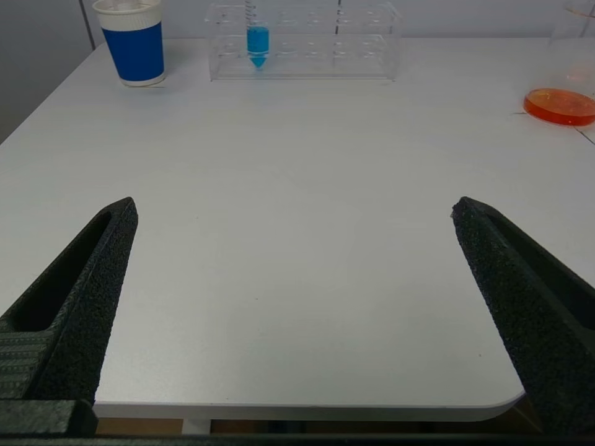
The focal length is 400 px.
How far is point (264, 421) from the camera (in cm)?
23.3
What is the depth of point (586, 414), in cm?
6.8
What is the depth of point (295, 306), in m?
0.257
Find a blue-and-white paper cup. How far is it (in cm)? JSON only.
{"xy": [134, 54], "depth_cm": 49.4}
